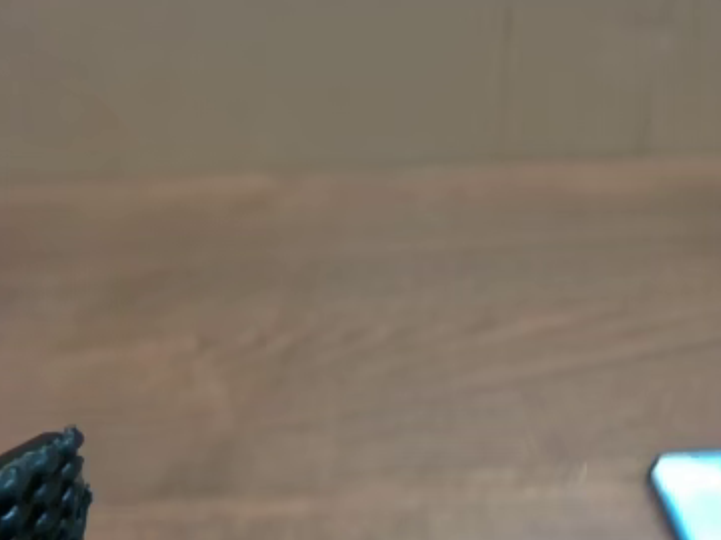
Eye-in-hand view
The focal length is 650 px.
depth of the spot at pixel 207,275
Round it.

The depth is 47cm.

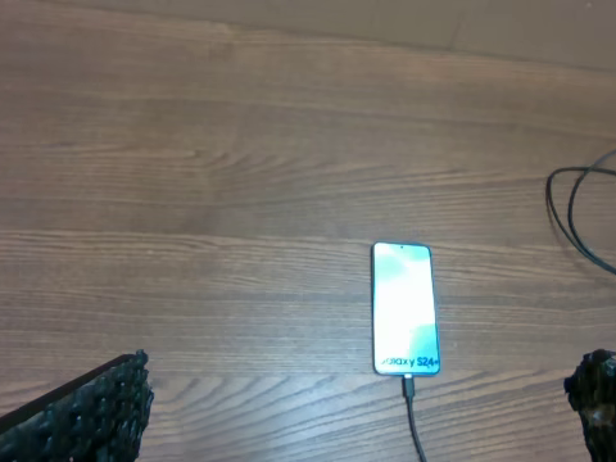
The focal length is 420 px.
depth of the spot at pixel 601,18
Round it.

The depth is 65cm.

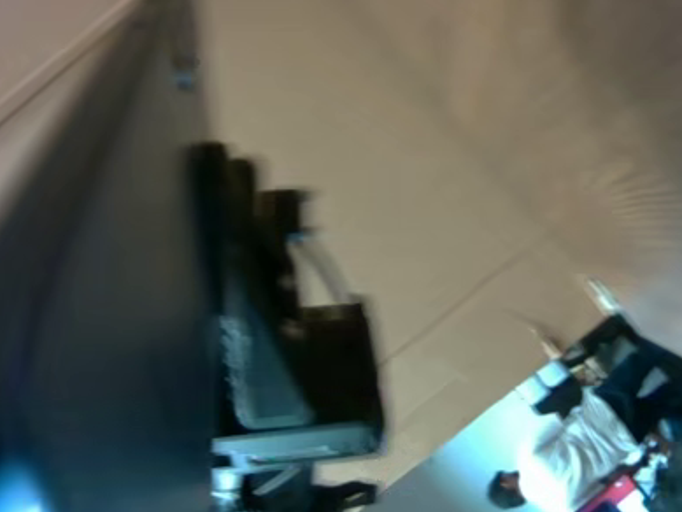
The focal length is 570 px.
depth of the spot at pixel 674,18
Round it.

The depth is 21cm.

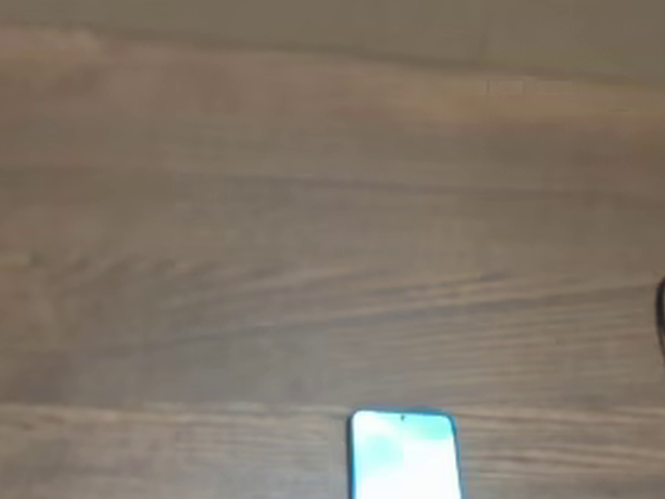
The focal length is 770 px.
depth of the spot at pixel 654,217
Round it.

The depth is 72cm.

